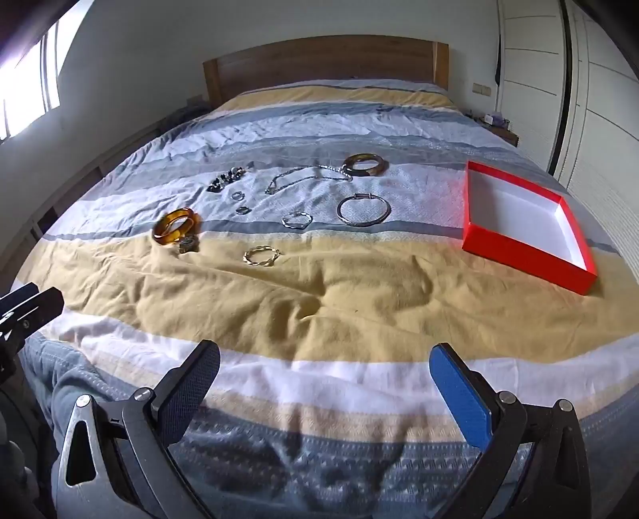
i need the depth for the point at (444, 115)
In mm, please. 880
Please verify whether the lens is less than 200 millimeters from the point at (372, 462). Yes.
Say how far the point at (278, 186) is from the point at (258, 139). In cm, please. 36.5
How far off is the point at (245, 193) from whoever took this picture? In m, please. 0.382
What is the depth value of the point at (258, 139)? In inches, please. 24.9
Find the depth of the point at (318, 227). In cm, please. 30.2
